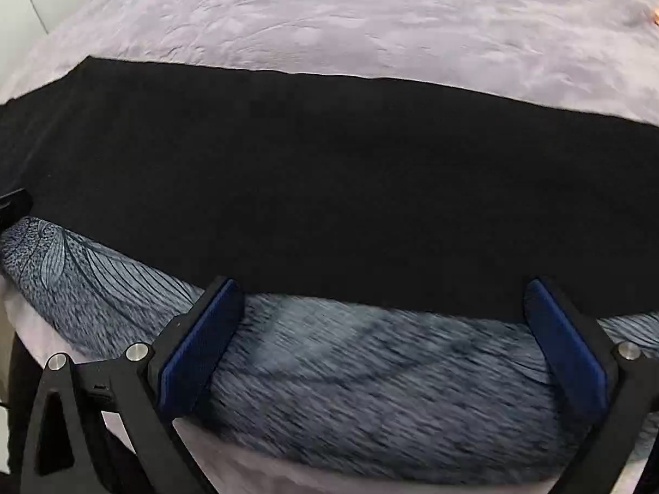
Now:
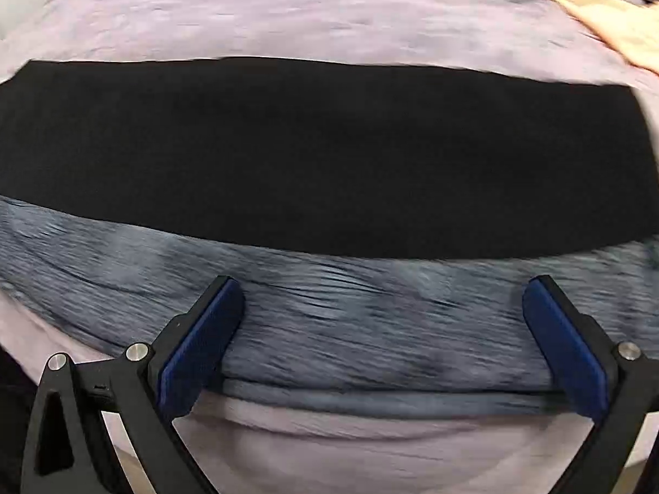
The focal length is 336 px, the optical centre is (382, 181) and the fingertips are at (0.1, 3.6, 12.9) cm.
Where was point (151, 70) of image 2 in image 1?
[269, 81]
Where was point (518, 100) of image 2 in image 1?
out of view
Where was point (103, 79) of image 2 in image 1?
[198, 88]
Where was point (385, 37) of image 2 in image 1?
[542, 66]
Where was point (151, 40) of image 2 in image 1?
[254, 42]
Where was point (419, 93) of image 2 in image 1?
[595, 143]
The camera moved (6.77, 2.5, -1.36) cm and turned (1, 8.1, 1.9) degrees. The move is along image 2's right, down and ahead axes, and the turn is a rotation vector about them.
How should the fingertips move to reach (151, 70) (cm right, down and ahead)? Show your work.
Same point in image 1: (269, 81)
Lens distortion: too large to triangulate
Depth ≈ 17.5 cm
Right of the camera ≈ -15.3 cm
Down from the camera ≈ -7.4 cm
From the fingertips = (right, down, depth) - fingertips = (-15.3, -7.4, 17.5) - (0.1, 3.6, 12.9) = (-15.4, -11.0, 4.6) cm
Between the fingers? no
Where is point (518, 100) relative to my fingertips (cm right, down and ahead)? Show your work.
Same point in image 1: out of view, so can't triangulate
Depth ≈ 14.2 cm
Right of the camera ≈ 6.2 cm
Down from the camera ≈ -3.7 cm
From the fingertips = (right, down, depth) - fingertips = (6.2, -3.7, 14.2) - (0.1, 3.6, 12.9) = (6.1, -7.3, 1.3) cm
Between the fingers? no
